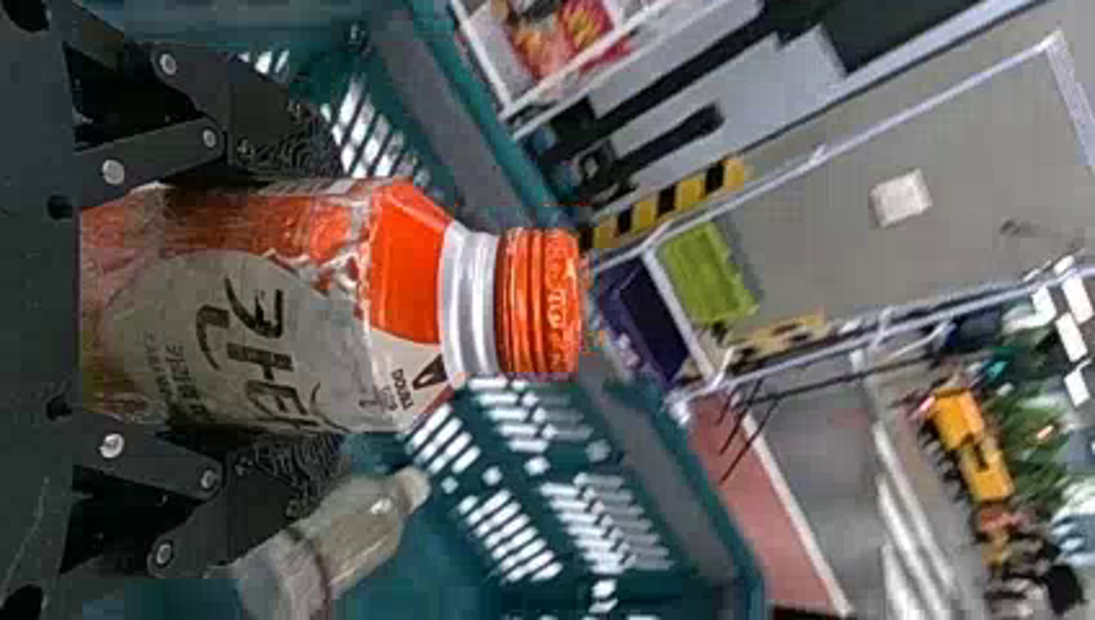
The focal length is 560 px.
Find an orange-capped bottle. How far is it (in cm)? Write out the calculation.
Pixel: (298, 303)
Edges: (333, 182), (333, 430)
Span in pixels = 430 - 182 = 248 px
True span ≈ 6.3 cm
Distance from the camera = focal length × true span / span in pixels = 560 × 6.3 / 248 = 14.2 cm
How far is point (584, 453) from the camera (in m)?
0.379
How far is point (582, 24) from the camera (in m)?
1.196
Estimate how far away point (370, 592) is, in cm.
41.3
